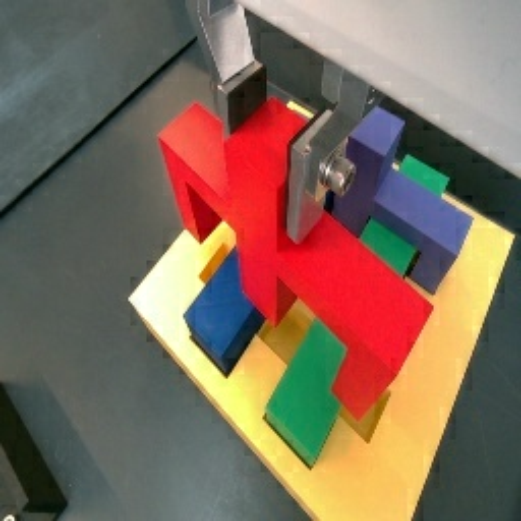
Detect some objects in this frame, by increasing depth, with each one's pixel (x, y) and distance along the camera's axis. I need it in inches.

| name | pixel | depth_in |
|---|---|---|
| green block | [304, 408] | 7.6 |
| yellow board | [381, 479] | 7.8 |
| purple block | [373, 143] | 8.4 |
| blue block | [222, 322] | 8.7 |
| purple block | [416, 214] | 8.9 |
| green block | [397, 253] | 9.1 |
| green block | [426, 176] | 10.2 |

